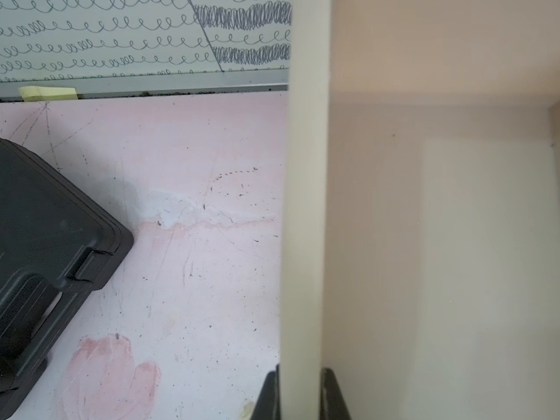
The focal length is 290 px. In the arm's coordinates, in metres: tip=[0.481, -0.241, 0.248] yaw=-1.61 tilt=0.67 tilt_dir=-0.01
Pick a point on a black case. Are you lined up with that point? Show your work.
Black case: pixel (8, 239)
Spot straight below the gripper: (298, 388)
Error right in the image ≈ -0.292 m
Error up in the image ≈ 0.077 m
Image right, in the arm's axes = (cos(yaw), sin(yaw)) = (cos(-1.61), sin(-1.61)) = (-0.039, -0.999)
Image up, in the arm's axes = (-sin(yaw), cos(yaw)) = (0.999, -0.039)
Move = error right × image right + error up × image up = -0.292 × (-0.039, -0.999) + 0.077 × (0.999, -0.039) = (0.088, 0.289) m
Target = tip + move = (0.481, -0.241) + (0.088, 0.289) = (0.569, 0.048) m
Length of the move = √(0.088² + 0.289²) = 0.302 m
Lined up (within 0.02 m)? 0.302 ≥ 0.02, so no
